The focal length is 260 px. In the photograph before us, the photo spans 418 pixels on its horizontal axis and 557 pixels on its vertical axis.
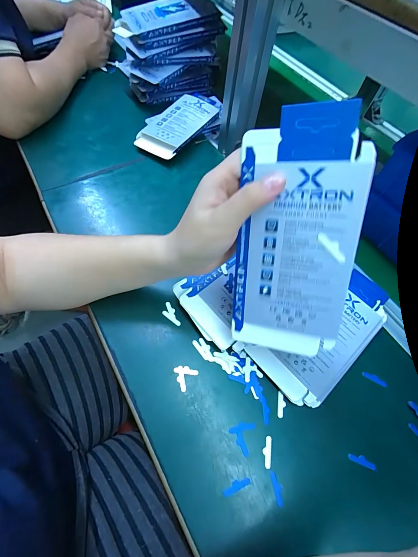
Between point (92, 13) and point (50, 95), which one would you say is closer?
point (50, 95)

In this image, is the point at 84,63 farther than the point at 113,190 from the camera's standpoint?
Yes

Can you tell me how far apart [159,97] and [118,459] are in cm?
62.5

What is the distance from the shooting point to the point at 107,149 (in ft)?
1.473

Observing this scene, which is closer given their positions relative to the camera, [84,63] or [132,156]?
[132,156]

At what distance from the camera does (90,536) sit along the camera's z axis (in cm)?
28.9

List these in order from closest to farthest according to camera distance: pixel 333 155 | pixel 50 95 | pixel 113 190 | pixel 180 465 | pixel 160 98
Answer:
1. pixel 333 155
2. pixel 180 465
3. pixel 113 190
4. pixel 50 95
5. pixel 160 98

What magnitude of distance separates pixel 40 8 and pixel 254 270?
81.6cm

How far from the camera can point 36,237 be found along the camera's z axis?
293 mm

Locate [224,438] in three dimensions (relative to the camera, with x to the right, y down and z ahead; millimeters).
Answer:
(16, 158, 258)

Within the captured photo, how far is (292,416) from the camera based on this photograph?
27.2 cm

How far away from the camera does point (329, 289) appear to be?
20.4 centimetres

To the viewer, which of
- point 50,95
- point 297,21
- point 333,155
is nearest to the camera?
point 333,155

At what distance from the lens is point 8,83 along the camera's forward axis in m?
0.378

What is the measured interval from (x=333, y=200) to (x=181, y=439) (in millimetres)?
252

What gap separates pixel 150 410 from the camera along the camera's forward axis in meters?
0.265

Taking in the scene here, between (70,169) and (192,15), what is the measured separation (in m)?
0.326

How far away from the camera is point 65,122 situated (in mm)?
478

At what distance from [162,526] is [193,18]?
0.737 m

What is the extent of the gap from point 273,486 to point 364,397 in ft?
0.439

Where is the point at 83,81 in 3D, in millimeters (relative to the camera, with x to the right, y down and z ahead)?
(-263, -415, 551)

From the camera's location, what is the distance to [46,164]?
1.396ft

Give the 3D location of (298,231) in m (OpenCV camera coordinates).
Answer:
(0.068, -0.036, 0.200)
